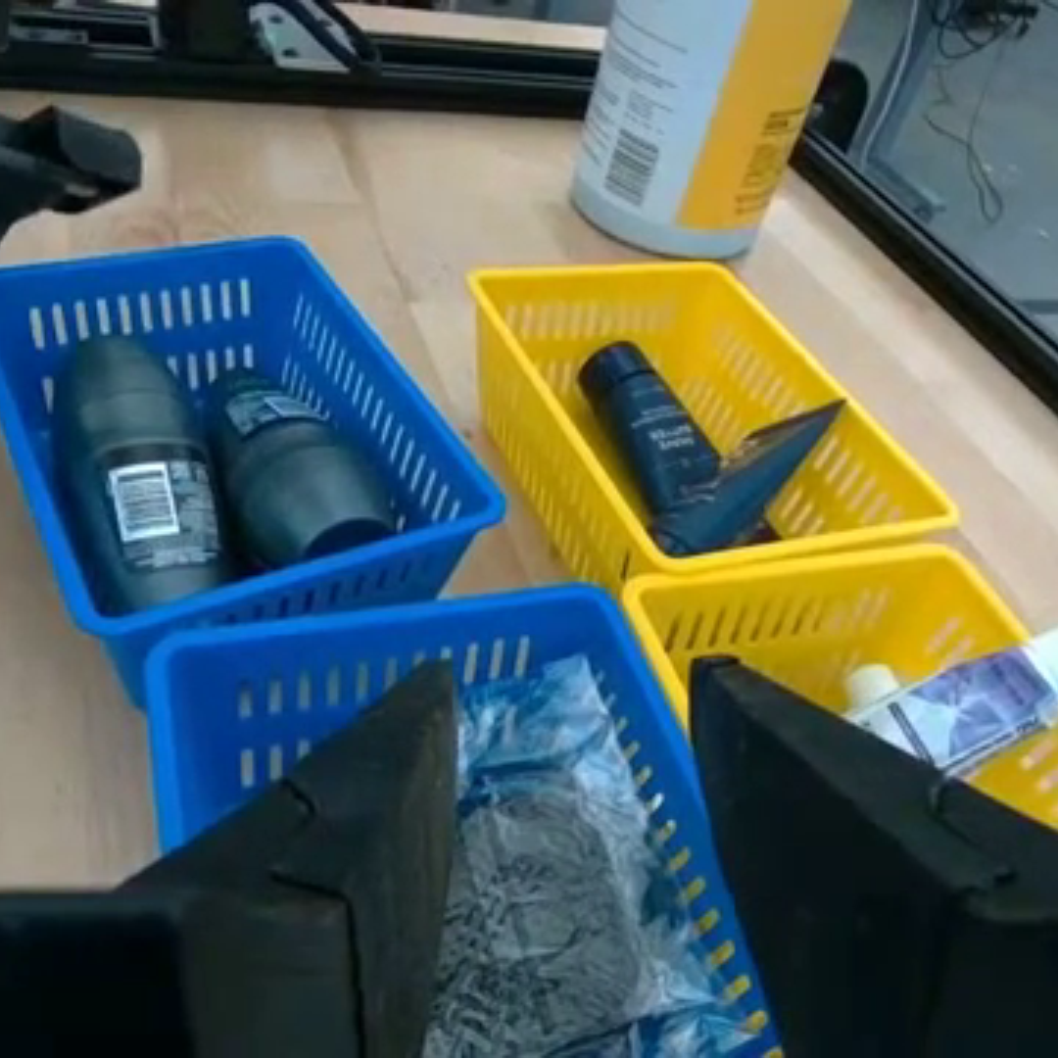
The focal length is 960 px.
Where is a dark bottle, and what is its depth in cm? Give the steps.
Pixel: (310, 498)
Edges: (221, 480), (348, 443)
Size in the image = √((348 - 221)² + (480 - 443)²) = 132 px
Physical size ≈ 4.0 cm
Depth = focal length × physical size / size in the image = 960 × 4.0 / 132 = 29.1 cm
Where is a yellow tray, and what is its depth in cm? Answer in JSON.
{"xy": [897, 606], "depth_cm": 28.5}
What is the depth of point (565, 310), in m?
0.365
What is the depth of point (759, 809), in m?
0.086
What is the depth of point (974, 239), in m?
2.632
